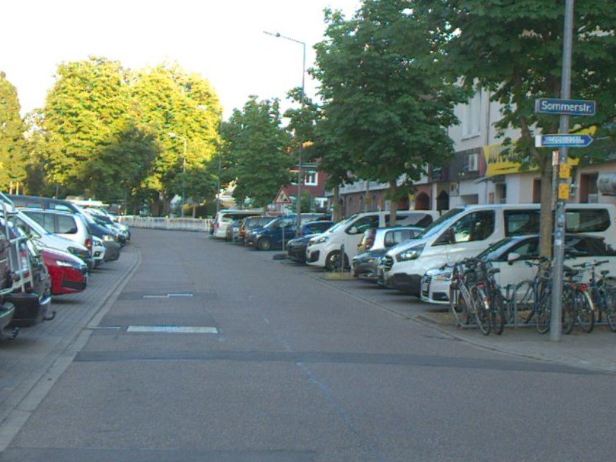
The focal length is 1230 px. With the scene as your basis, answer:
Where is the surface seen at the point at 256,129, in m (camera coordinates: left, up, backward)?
(3.07, 5.79, -73.59)

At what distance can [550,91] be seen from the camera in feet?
70.1

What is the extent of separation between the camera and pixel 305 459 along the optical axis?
826 centimetres

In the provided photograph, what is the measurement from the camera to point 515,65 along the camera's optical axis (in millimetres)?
20875

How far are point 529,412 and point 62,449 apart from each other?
13.9 ft

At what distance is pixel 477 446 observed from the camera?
893 centimetres

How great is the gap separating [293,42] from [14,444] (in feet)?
134

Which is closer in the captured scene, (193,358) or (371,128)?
(193,358)

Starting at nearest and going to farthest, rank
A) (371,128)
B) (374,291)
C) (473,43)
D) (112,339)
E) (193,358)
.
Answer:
(193,358)
(112,339)
(473,43)
(374,291)
(371,128)

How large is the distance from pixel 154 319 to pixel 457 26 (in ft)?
25.9

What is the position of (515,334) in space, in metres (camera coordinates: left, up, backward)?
(-3.15, -1.49, -18.92)

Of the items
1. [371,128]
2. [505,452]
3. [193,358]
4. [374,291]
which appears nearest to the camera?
[505,452]

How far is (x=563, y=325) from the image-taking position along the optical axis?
689 inches

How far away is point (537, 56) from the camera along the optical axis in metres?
20.0

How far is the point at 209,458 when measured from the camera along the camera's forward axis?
26.8 feet

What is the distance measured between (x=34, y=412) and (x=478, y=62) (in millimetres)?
12457

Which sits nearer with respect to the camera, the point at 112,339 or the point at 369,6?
the point at 112,339

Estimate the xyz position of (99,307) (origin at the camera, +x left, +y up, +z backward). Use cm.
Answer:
(378, -132, -2214)

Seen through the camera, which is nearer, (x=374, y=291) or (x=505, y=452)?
(x=505, y=452)

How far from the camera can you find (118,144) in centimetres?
6809

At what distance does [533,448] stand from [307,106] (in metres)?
41.7

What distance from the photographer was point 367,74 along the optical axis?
3447 centimetres

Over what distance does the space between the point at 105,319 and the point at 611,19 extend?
922cm
